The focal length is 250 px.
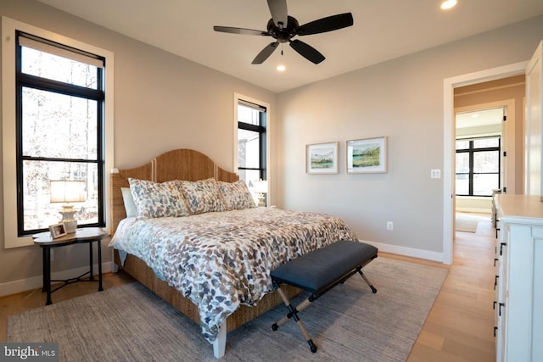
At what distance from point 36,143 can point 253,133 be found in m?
3.15

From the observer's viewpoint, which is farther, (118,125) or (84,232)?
(118,125)

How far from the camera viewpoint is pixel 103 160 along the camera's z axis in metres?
2.93

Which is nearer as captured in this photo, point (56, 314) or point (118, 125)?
point (56, 314)

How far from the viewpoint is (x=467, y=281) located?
105 inches

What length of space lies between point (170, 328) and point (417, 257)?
10.6 feet

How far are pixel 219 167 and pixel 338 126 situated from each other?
6.99 ft

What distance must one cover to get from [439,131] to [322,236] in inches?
89.7

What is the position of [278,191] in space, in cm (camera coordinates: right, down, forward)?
(15, 21, 513)

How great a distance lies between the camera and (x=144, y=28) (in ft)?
9.55

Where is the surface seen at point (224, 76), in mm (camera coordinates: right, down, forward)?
(-797, -1765, 4176)

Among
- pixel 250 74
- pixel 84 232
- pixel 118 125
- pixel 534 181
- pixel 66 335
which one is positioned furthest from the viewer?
pixel 250 74

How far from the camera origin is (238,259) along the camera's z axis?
1.65 m

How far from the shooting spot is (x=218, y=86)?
4090 mm

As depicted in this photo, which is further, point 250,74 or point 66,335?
point 250,74

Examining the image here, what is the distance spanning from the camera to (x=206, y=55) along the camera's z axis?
3.57m

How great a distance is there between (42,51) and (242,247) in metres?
2.86

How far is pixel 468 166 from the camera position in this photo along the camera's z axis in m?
8.23

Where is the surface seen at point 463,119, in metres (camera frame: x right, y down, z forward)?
(5.33, -1.72, 6.84)

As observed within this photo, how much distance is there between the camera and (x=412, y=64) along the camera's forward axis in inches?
137

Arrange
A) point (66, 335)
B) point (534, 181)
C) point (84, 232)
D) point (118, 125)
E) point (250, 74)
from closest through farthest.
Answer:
1. point (66, 335)
2. point (534, 181)
3. point (84, 232)
4. point (118, 125)
5. point (250, 74)

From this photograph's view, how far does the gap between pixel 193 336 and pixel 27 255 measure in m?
2.00

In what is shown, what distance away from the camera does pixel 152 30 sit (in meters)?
2.95
